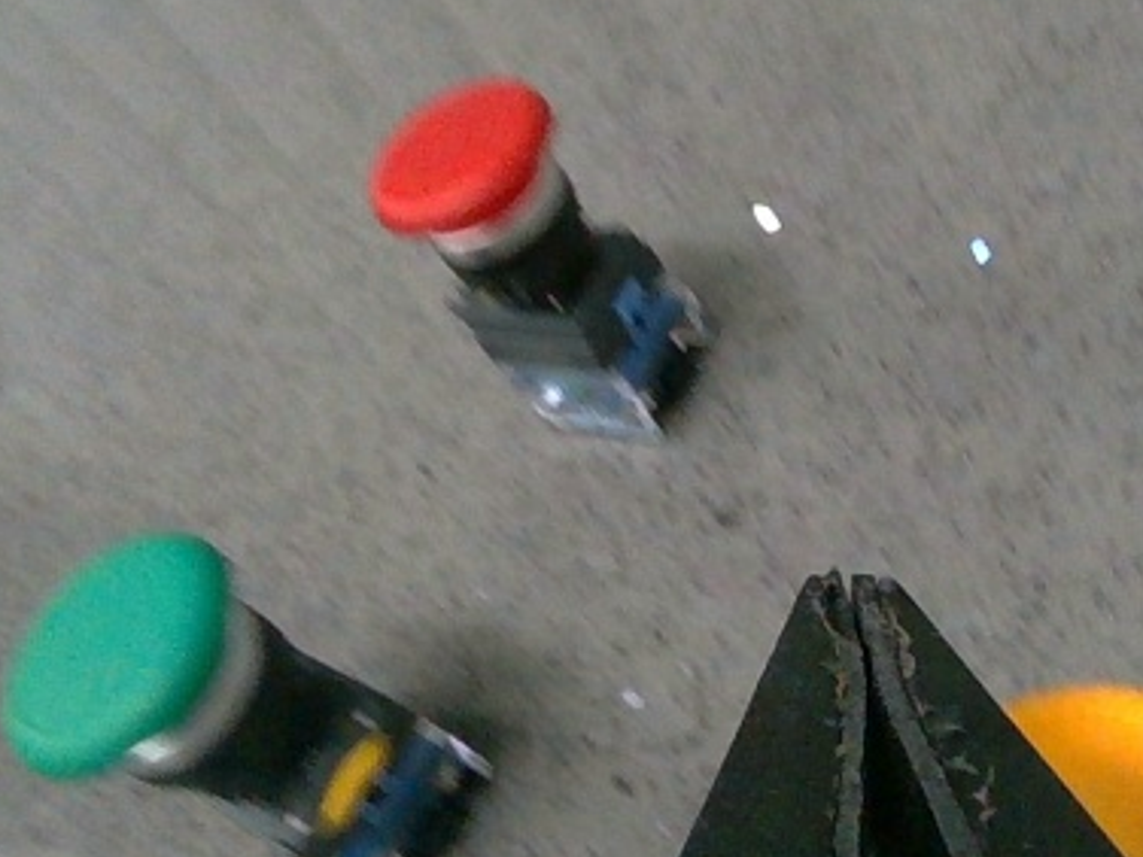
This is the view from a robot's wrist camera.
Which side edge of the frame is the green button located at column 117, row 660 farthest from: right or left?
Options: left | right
right
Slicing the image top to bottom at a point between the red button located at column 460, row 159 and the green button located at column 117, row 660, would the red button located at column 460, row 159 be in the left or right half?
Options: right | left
right
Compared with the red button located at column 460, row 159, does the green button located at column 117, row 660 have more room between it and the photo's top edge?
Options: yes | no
yes
